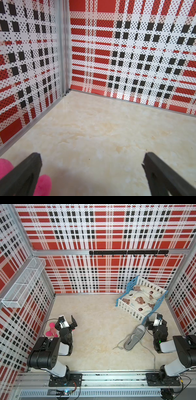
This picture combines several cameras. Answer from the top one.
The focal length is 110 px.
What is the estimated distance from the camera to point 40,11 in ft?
1.091

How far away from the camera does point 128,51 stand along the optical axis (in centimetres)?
45.8

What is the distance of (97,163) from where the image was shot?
24.4cm

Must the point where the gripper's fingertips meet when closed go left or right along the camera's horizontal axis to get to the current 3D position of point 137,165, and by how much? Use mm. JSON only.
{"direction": "right", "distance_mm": 93}

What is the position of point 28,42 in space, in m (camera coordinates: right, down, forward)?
(-0.208, -0.155, 0.315)

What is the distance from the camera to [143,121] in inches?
15.13

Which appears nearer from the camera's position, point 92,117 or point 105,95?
point 92,117

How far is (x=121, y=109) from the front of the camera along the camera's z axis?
17.27 inches

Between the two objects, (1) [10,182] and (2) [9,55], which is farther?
(2) [9,55]

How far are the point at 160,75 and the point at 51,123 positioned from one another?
1.487 ft

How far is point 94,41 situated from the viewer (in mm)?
466

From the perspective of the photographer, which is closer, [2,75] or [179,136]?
[2,75]

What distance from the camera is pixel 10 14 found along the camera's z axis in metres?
0.248

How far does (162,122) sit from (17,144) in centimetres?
44.0

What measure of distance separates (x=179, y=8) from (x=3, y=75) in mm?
550

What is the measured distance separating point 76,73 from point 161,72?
1.229ft

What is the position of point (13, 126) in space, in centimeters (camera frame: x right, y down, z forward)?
(-25.9, 8.0, 32.1)

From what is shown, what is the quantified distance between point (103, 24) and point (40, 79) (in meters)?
0.315

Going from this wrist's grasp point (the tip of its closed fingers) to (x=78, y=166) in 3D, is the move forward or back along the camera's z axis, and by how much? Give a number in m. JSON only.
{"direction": "forward", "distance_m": 0.138}

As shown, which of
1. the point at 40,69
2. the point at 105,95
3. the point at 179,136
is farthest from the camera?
the point at 105,95

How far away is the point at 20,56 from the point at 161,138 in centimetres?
45.8

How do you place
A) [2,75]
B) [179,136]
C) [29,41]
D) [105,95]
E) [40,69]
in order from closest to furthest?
[2,75]
[29,41]
[179,136]
[40,69]
[105,95]

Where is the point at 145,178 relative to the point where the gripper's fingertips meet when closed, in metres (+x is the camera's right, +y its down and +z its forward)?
(0.101, 0.103, 0.134)

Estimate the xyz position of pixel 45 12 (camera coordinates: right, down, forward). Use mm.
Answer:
(-176, -267, 354)

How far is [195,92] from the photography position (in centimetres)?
47.1

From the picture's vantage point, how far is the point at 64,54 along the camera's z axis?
47.8 cm

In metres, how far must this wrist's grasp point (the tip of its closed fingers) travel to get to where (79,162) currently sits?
0.170
